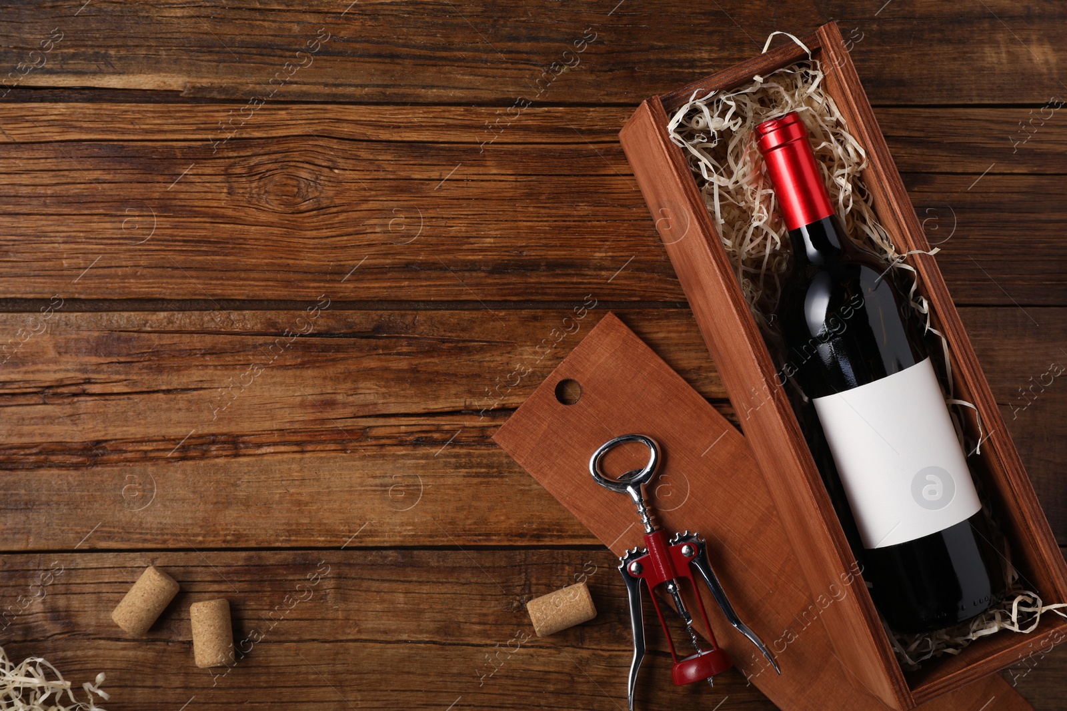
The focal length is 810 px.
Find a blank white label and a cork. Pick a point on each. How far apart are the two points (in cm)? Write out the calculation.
Blank white label: pixel (897, 456), depth ≈ 42.5 cm
Cork: pixel (561, 610), depth ≈ 52.8 cm
Offset in the image plane ≈ 20.7 cm
Depth offset = 52.8 - 42.5 = 10.3 cm
Straight-line distance = √(offset in the image plane² + depth offset²) = √(20.7² + 10.3²) = 23.1 cm
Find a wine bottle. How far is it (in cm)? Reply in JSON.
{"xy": [876, 406], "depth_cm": 42.4}
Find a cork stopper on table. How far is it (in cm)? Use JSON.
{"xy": [211, 632], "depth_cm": 52.8}
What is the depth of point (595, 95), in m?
0.569
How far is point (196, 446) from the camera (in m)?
0.556
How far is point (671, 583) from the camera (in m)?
0.515
